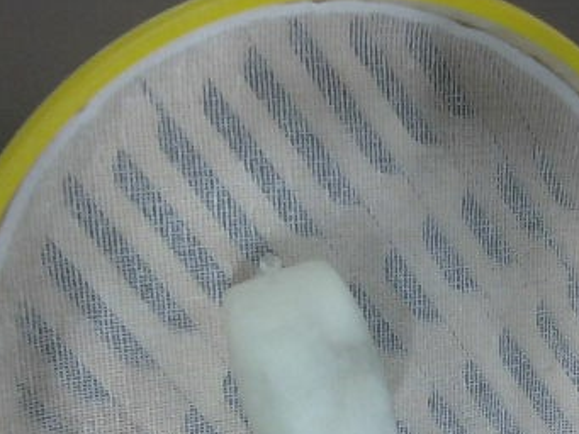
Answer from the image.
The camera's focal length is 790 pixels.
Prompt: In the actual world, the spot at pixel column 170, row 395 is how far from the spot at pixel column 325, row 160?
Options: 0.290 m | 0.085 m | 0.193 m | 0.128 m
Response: 0.085 m

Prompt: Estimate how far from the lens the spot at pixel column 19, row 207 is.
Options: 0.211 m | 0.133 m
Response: 0.211 m

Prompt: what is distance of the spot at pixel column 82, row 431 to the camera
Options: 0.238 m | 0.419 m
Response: 0.238 m

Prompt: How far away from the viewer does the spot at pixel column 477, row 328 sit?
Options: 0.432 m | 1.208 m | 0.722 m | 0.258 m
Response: 0.258 m

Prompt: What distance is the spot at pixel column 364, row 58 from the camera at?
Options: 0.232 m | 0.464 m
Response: 0.232 m

